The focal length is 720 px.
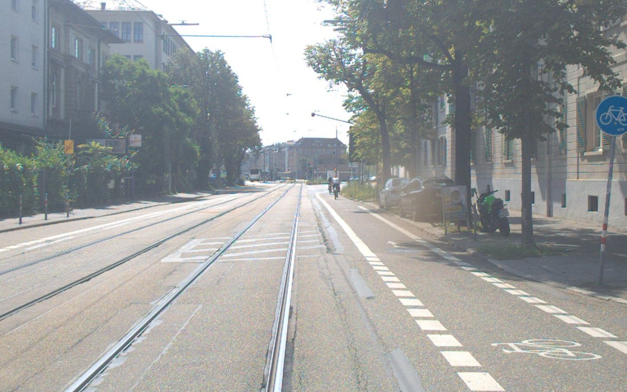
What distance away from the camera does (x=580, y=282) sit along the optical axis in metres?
11.6

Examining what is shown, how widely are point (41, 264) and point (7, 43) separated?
3293 cm

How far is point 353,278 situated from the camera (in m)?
11.3

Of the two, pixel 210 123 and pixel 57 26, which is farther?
pixel 210 123

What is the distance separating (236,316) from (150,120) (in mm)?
45762

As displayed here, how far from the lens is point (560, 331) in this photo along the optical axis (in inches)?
297

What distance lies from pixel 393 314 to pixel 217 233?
1162 centimetres

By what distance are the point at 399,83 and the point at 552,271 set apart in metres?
18.5

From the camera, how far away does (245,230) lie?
20.9 meters

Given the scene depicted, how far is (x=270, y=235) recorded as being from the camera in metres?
18.9

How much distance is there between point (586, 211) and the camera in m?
22.2

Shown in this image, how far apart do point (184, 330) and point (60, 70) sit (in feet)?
157

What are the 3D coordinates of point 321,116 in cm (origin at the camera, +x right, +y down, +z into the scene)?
(68, -614, 5814)

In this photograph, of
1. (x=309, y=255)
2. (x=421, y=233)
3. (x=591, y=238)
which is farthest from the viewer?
(x=421, y=233)

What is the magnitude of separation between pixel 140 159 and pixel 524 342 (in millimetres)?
46549

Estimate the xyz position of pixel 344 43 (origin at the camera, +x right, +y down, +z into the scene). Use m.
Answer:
(1.57, -7.37, 36.43)

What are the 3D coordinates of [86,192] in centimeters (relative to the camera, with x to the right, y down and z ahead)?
(-1173, -19, 3752)

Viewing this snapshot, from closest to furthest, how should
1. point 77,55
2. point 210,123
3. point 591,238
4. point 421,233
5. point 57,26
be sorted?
point 591,238, point 421,233, point 57,26, point 77,55, point 210,123

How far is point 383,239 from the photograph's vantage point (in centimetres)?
1838

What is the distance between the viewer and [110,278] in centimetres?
1109

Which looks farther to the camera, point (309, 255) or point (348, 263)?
point (309, 255)

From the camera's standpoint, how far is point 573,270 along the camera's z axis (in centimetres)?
1261

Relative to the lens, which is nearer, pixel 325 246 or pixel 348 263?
pixel 348 263
